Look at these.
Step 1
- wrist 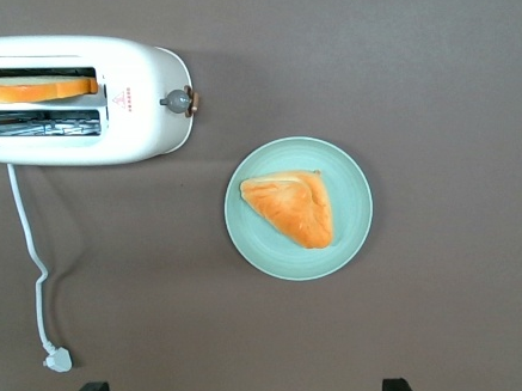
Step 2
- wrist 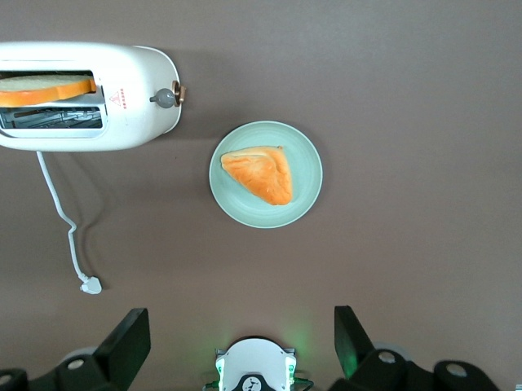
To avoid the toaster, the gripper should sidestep right.
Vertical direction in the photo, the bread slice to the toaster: up.
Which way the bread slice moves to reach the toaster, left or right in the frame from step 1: left.
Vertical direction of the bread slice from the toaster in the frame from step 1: down
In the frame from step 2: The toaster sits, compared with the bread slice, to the left in the photo.
